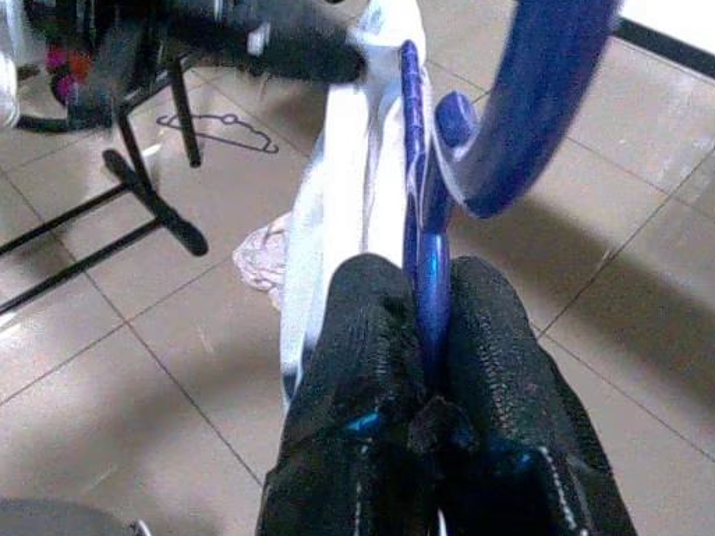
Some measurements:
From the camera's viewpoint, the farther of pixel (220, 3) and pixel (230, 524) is pixel (230, 524).
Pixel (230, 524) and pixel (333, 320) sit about 91.5cm from each other.
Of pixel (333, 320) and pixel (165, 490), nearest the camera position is pixel (333, 320).
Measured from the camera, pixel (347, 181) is 14.8cm away.
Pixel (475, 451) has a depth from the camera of 6.1cm.
